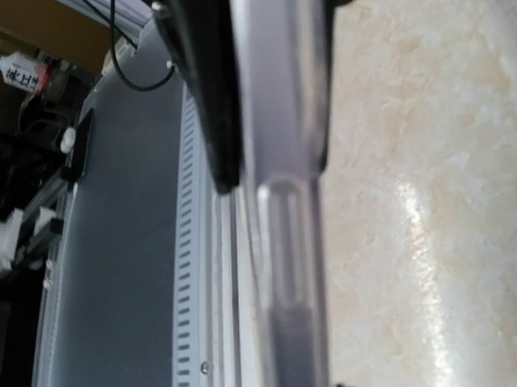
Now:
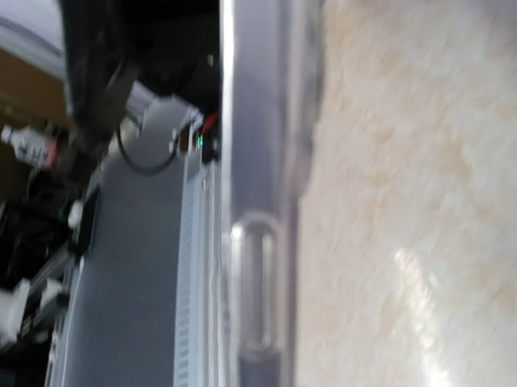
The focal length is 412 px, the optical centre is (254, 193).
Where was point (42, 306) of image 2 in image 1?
[36, 233]
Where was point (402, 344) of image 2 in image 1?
[430, 266]
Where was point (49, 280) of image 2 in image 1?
[42, 208]
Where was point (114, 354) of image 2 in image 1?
[110, 280]
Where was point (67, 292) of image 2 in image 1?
[61, 218]
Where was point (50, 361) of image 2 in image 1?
[45, 287]
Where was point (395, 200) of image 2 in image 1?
[423, 112]
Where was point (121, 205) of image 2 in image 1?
[116, 127]
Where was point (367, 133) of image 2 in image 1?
[391, 42]
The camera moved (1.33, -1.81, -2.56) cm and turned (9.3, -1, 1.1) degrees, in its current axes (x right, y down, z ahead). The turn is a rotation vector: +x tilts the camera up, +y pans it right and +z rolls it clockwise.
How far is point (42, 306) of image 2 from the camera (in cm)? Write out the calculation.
In image 1: (36, 233)
Lens distortion: too large to triangulate
Depth ≈ 80.3 cm
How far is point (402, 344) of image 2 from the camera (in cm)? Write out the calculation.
In image 1: (430, 266)
Lens distortion: too large to triangulate
Depth ≈ 23.0 cm
